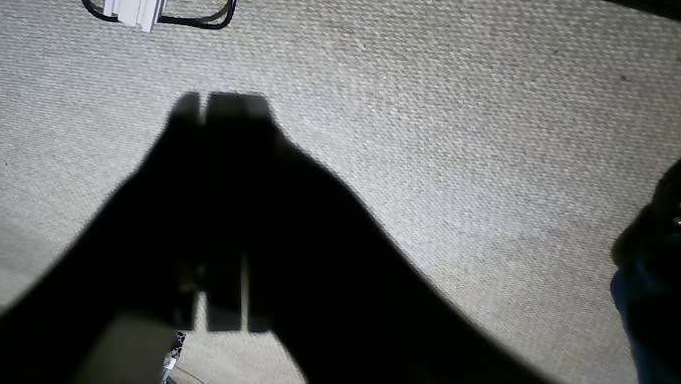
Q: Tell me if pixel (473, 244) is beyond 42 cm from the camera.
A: yep
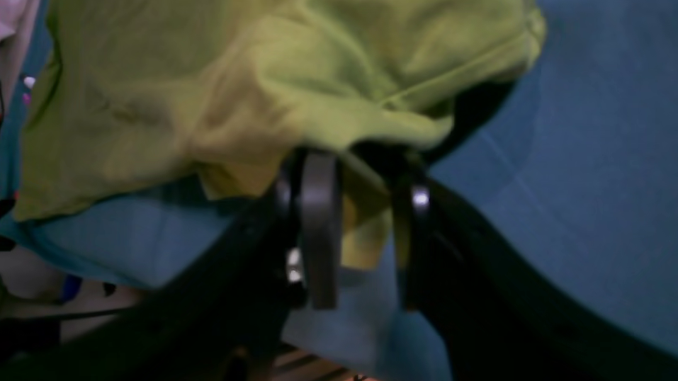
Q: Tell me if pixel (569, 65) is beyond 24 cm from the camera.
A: nope
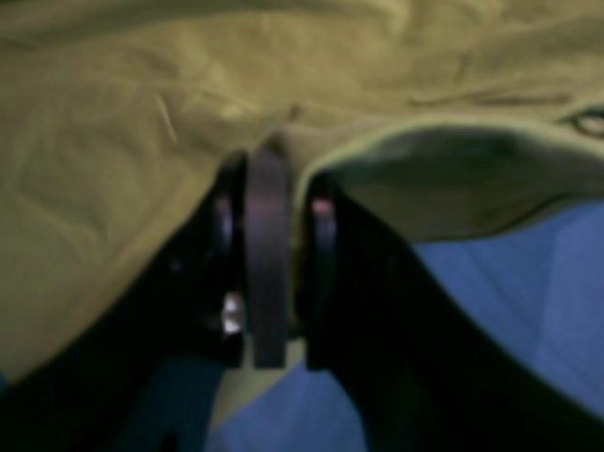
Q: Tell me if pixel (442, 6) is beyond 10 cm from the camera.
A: yep
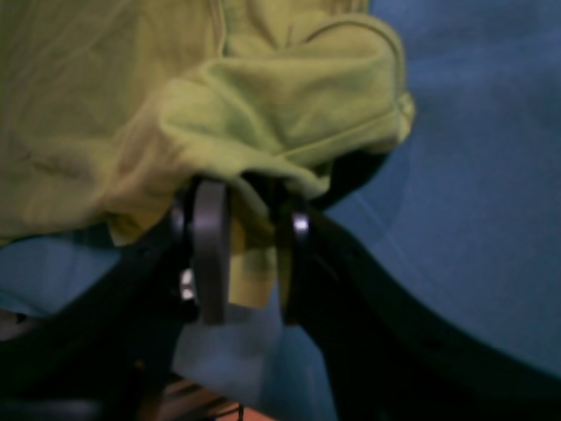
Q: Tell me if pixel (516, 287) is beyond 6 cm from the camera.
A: yep
